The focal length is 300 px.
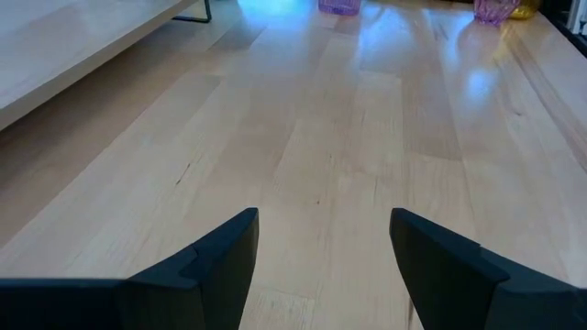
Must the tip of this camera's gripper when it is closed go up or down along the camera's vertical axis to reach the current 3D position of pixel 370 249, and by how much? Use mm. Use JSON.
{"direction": "down", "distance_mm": 31}

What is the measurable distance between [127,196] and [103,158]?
50 mm

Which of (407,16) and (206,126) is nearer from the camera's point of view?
(206,126)

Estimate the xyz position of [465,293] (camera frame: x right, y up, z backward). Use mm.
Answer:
(38, -28, -66)

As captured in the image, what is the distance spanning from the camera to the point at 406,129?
26.4 cm

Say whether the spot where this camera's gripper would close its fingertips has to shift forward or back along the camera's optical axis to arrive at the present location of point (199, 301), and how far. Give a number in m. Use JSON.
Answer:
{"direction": "back", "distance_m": 0.052}

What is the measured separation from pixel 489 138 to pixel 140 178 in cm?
28.8

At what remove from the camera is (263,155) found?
0.237 m

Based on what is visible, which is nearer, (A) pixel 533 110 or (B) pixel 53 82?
(B) pixel 53 82

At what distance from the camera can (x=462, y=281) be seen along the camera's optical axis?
67mm

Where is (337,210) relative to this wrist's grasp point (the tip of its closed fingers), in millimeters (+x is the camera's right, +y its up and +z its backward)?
(17, -9, -91)

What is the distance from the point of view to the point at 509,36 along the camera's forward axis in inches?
16.47

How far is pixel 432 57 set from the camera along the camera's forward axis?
367mm

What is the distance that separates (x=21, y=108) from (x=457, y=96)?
0.372m

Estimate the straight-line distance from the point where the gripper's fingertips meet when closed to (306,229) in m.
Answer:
0.083

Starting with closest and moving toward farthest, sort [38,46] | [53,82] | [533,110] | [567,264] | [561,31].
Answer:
[567,264] → [53,82] → [38,46] → [533,110] → [561,31]

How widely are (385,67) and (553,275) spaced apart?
254mm

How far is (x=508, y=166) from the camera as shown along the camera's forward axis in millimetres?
235

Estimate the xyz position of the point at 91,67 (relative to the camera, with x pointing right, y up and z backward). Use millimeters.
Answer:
(-174, 86, -249)

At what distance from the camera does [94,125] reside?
258 millimetres

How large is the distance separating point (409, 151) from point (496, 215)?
0.077m

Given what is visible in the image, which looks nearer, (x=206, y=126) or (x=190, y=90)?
(x=206, y=126)

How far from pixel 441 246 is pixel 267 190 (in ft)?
0.487

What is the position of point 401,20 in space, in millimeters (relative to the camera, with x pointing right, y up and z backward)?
(160, 225, -449)

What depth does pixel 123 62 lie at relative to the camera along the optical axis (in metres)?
0.337

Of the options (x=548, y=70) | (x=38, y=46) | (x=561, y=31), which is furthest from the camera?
(x=561, y=31)

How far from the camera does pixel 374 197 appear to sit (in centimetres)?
20.9
